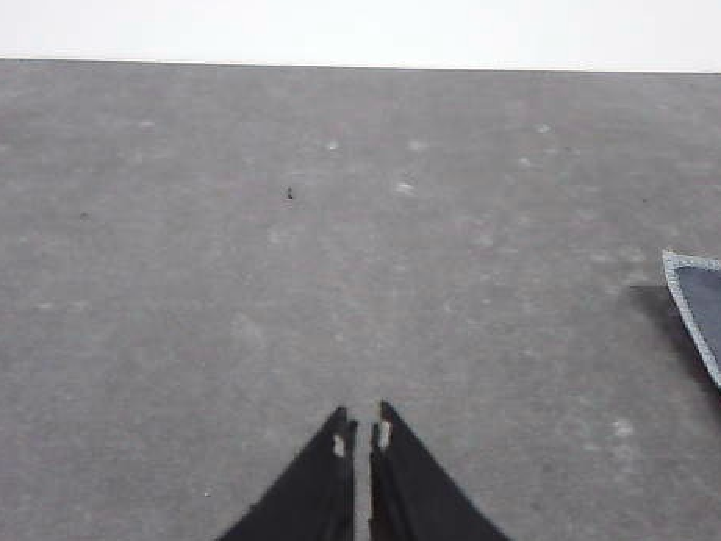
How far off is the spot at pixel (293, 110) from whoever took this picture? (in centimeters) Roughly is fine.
60 cm, roughly.

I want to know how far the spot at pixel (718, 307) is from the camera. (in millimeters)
It's about 374 mm away.

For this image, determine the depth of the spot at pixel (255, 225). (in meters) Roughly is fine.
Estimated at 0.43 m.

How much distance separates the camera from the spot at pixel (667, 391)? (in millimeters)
About 317 mm from the camera.

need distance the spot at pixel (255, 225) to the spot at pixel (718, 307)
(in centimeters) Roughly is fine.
About 26 cm.

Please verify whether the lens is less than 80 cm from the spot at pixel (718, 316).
yes

